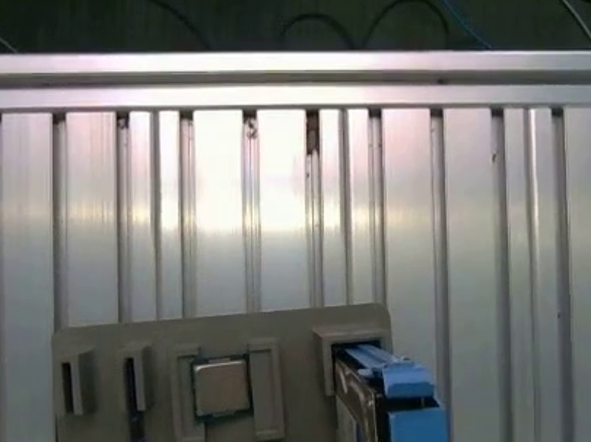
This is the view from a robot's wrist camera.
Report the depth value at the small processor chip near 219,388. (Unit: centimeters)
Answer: 33.5
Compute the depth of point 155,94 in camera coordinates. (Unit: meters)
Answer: 0.374
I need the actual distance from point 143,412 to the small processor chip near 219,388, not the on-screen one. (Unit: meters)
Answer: 0.050
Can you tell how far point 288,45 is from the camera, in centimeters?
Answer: 124.2
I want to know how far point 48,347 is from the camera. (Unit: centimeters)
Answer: 35.0
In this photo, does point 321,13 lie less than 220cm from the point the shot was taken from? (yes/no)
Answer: yes
